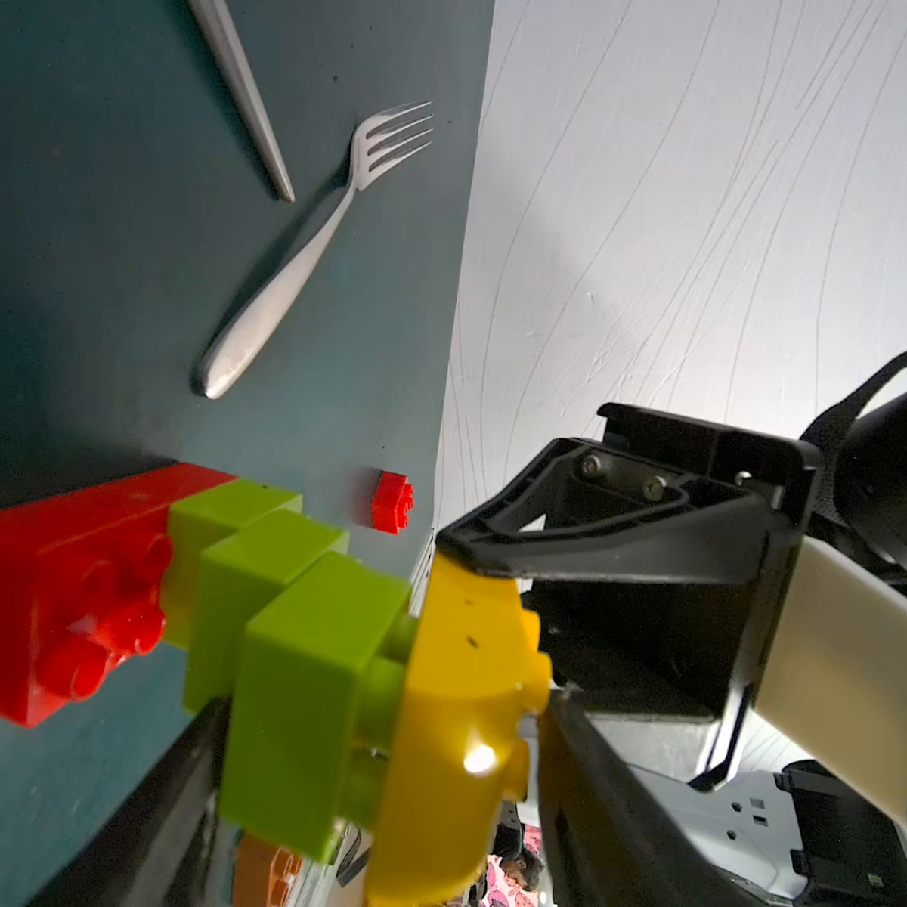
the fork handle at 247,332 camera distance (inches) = 6.4
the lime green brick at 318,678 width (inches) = 1.0
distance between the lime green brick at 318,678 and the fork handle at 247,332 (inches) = 4.6
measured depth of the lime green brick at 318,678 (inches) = 2.9
